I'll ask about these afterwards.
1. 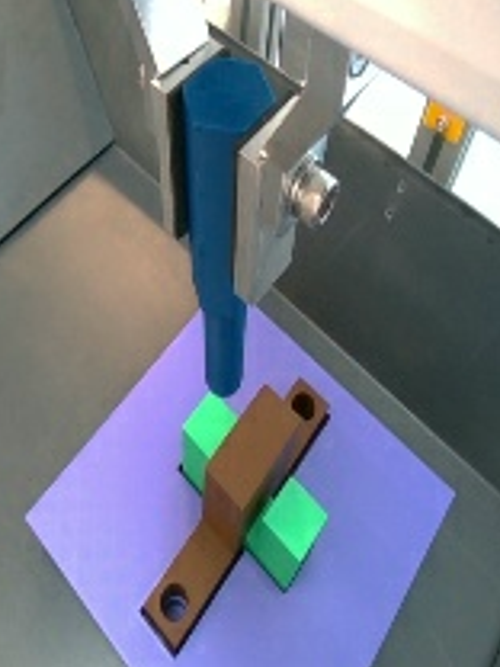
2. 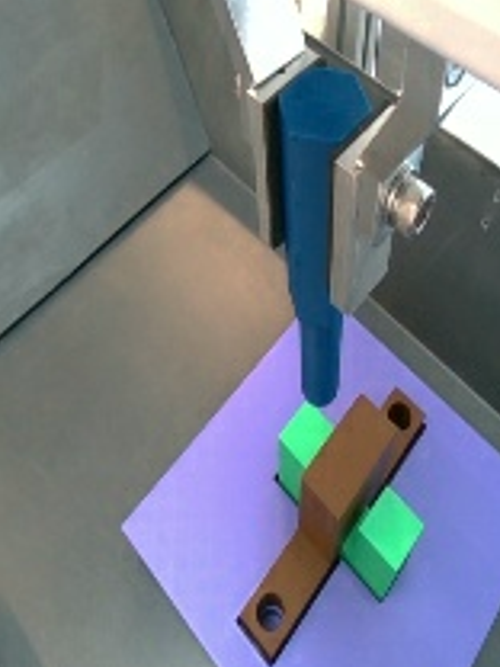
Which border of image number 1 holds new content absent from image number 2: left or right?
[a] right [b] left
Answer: a
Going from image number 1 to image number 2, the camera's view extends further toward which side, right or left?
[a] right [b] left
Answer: b
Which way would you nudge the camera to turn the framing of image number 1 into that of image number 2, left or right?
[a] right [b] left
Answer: b
